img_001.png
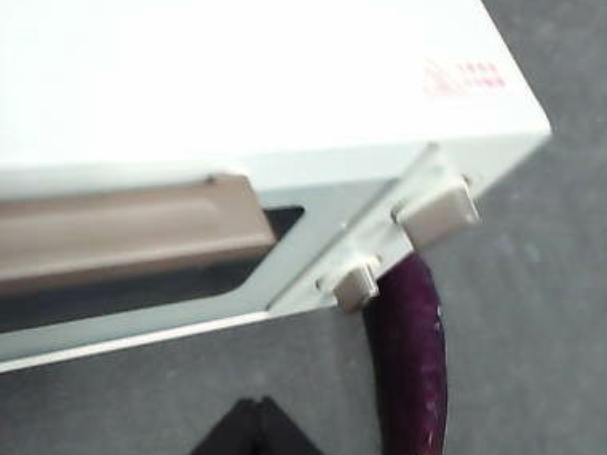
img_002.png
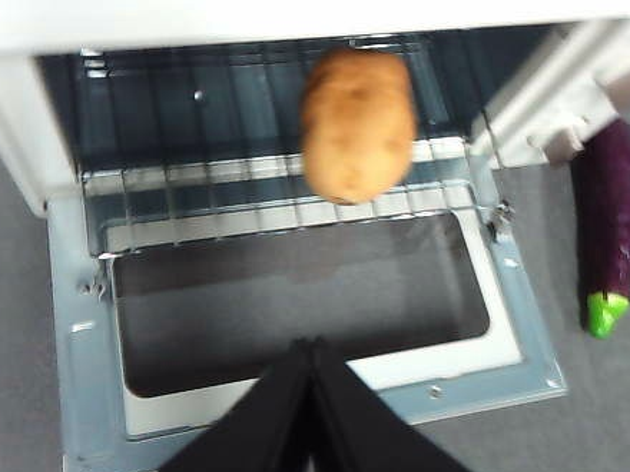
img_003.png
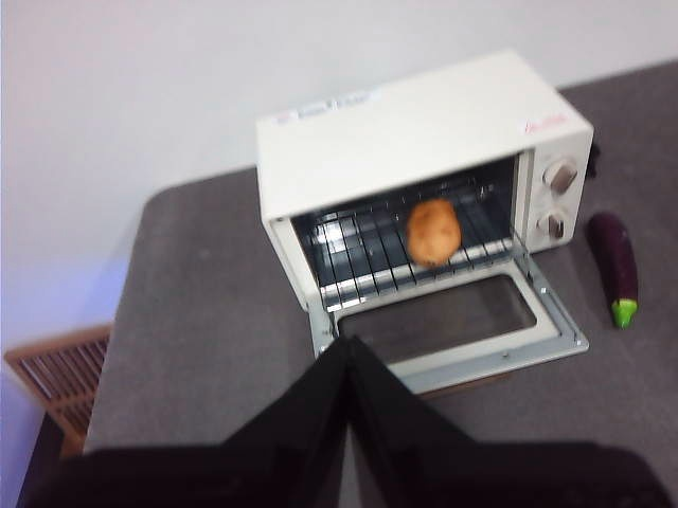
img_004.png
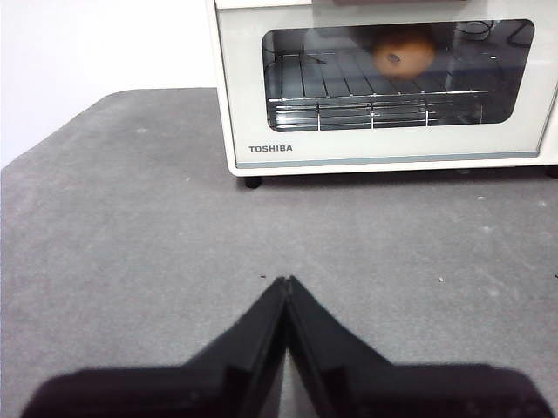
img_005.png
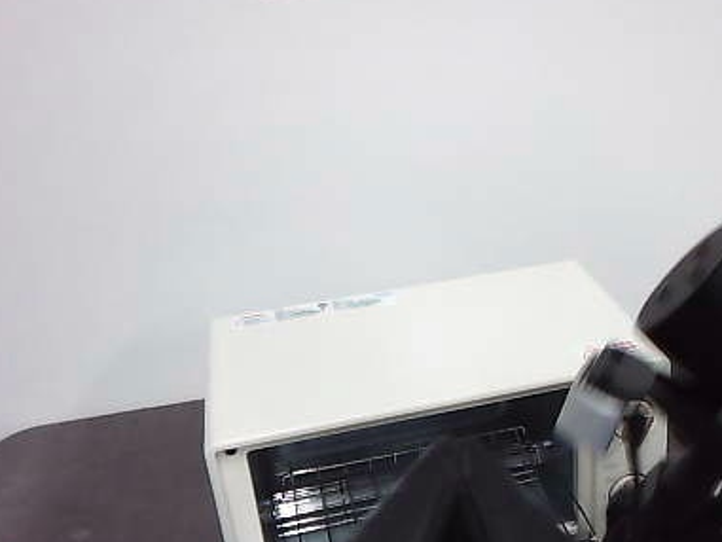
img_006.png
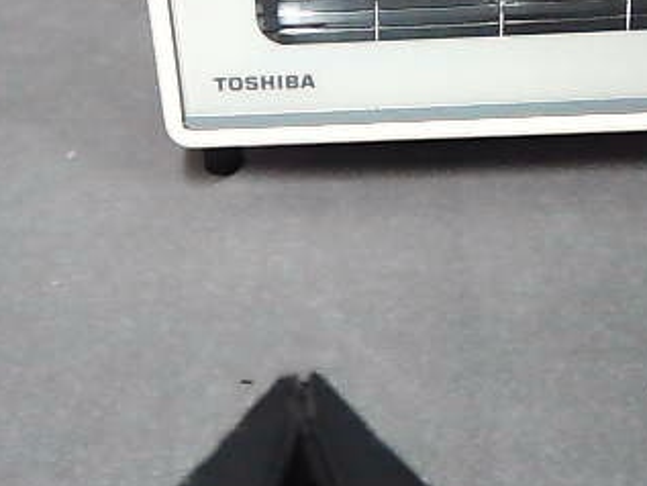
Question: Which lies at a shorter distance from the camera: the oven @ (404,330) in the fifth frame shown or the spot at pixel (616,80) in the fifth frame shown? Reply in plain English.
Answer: The oven @ (404,330) in the fifth frame shown, by the look of it.

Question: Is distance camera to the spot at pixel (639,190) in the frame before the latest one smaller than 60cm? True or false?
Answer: false

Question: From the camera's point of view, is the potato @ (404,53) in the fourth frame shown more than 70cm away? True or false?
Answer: false

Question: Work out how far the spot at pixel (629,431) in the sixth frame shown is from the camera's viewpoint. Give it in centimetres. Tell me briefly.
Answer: About 28.4cm.

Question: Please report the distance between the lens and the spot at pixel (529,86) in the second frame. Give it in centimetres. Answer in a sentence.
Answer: I'd estimate 37.0cm.

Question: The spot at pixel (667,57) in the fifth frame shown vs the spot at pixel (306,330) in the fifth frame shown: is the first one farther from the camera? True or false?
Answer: true

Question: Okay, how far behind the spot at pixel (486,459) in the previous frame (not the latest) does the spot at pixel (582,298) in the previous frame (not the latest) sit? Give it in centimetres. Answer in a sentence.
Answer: The spot at pixel (582,298) in the previous frame (not the latest) is farther by 63.3cm.

